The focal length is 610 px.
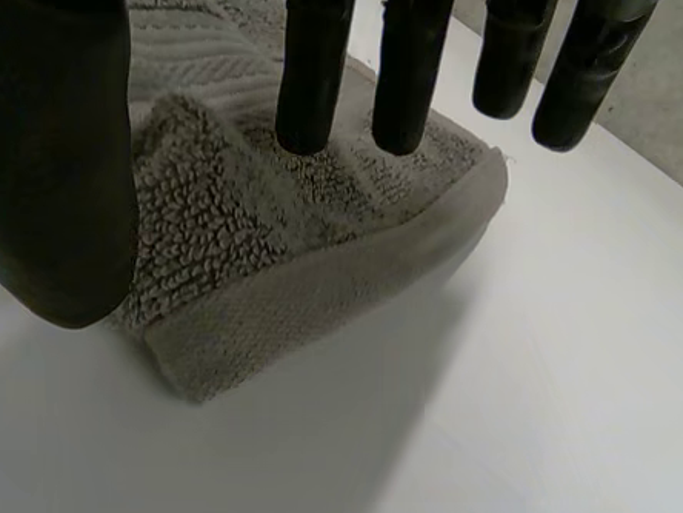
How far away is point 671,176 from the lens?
1.999 ft

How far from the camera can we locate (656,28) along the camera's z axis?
575 millimetres

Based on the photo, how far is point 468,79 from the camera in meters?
0.519

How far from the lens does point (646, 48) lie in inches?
22.96

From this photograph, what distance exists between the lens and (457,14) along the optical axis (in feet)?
2.096

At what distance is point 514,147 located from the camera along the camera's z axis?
1.498 feet

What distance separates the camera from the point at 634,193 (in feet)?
1.693

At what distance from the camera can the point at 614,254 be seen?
0.412 metres

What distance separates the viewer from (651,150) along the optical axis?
24.07 inches
